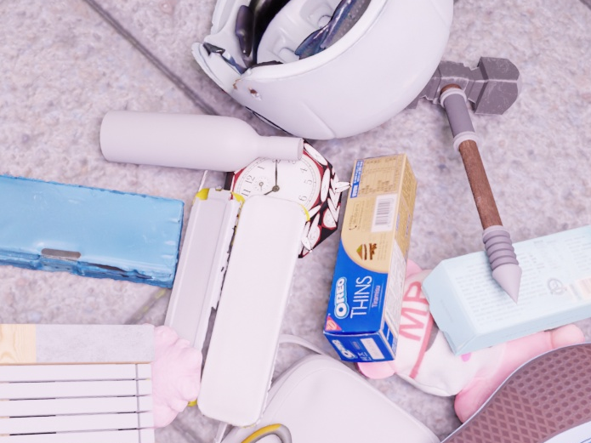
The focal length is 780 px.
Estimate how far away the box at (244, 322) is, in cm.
71.9
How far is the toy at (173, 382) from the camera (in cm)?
69.7
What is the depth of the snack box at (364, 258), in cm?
74.0
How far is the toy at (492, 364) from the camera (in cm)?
75.5
